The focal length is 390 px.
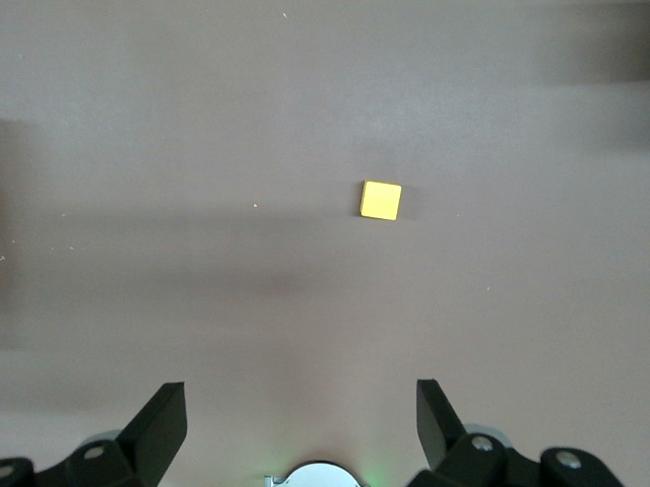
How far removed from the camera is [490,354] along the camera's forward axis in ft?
2.121

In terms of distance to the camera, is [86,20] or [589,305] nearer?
[86,20]

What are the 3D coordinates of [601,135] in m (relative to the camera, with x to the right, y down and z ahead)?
(0.397, -0.159, 0.563)

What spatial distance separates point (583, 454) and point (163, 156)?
626mm

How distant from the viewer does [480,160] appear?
58.0 centimetres

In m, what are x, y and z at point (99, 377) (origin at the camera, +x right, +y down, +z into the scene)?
(-0.407, 0.237, 0.694)

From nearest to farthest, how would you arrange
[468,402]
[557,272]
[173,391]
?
[173,391] < [557,272] < [468,402]

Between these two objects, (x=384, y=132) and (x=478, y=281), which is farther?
(x=478, y=281)

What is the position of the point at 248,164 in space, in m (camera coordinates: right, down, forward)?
(-0.121, -0.122, 0.598)

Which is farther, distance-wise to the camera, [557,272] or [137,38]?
[557,272]

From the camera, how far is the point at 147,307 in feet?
2.163

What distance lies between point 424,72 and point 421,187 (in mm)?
163

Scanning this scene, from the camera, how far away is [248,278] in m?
0.639

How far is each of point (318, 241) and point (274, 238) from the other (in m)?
0.069

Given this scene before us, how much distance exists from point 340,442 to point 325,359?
0.545ft

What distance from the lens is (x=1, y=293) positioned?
2.190ft

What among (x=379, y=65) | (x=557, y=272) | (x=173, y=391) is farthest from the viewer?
(x=557, y=272)

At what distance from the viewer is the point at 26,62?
1.904 ft

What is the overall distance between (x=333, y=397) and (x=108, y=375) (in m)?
0.402

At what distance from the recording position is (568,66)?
545 millimetres

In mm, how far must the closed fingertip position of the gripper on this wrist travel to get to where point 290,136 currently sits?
479

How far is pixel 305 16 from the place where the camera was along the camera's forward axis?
1.801 feet

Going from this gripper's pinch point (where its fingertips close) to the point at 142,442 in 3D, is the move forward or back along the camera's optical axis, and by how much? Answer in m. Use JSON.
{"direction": "back", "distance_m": 0.049}

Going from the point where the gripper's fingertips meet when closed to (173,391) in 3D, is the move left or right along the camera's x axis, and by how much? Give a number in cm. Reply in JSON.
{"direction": "left", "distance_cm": 4.5}

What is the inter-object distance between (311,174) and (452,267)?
0.866 ft

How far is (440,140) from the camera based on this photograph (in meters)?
0.577

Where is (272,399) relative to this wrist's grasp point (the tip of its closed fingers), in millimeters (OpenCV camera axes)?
(-85, 210, 522)
